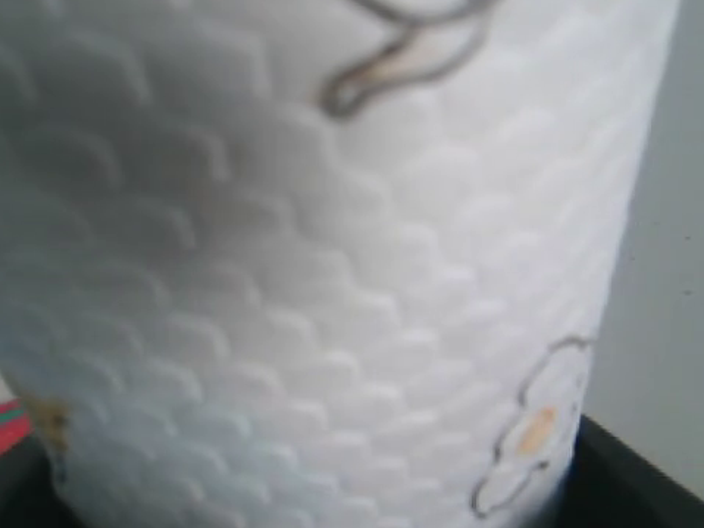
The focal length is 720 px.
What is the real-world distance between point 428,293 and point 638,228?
24.58 inches

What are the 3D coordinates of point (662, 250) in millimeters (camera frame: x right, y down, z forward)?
(261, -11, 624)

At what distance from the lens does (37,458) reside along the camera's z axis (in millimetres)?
91

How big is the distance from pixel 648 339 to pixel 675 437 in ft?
0.31

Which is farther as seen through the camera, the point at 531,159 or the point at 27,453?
the point at 27,453

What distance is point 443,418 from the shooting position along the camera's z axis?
70 mm

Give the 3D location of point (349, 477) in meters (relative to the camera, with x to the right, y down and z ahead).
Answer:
(0.000, 0.021, 0.071)

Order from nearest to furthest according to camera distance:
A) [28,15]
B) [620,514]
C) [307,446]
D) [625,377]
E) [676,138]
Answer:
[28,15] < [307,446] < [620,514] < [676,138] < [625,377]

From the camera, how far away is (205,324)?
0.06 meters

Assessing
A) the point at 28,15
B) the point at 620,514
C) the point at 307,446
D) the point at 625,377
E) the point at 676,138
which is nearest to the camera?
the point at 28,15

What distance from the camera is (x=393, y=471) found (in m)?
0.07

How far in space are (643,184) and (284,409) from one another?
2.007ft

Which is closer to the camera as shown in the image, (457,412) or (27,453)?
(457,412)

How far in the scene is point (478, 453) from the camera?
2.97 inches

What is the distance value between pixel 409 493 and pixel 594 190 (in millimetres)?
35

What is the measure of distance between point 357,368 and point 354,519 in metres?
0.02

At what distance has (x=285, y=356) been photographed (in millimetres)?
62

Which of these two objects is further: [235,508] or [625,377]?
[625,377]

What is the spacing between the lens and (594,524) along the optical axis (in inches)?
3.69

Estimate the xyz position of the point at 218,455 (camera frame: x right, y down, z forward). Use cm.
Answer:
(-1.3, 1.8, 6.8)

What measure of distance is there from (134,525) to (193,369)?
0.088ft

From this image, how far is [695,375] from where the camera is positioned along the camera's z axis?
636 millimetres

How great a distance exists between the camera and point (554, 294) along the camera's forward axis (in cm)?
6.9
